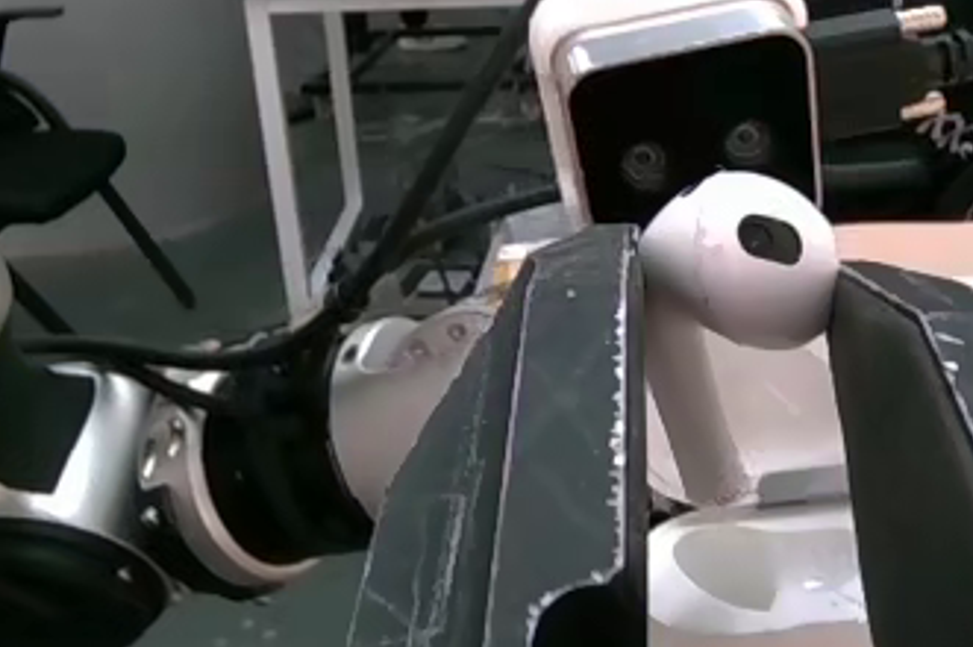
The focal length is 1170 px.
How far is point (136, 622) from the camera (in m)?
0.308
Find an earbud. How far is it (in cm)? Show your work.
Location: (739, 251)
Opposite edges: (659, 212), (829, 298)
Size in the image = √((829 - 659)² + (298 - 212)²) = 191 px
Real size ≈ 1.7 cm
Depth = focal length · real size / size in the image = 1170 · 1.7 / 191 = 10.4 cm
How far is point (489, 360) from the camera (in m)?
0.075
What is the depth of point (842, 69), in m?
0.203
